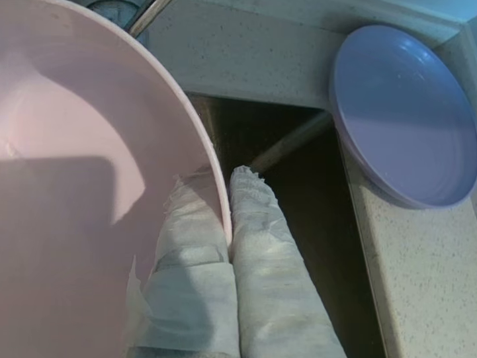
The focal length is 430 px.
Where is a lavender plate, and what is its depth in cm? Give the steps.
Position in the image: (406, 112)
Opposite edges: (347, 36), (461, 202)
Apparent span = √((461 − 347)² + (202 − 36)²) = 201 px
Physical span ≈ 20.6 cm
Depth = focal length × physical span / apparent span = 430 × 20.6 / 201 = 44.1 cm
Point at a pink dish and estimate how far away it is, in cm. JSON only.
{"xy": [20, 232], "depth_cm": 15.8}
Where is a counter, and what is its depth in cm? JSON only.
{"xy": [436, 284], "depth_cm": 42.5}
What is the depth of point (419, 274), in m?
0.422
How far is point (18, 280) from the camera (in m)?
0.155
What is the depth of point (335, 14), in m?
0.463
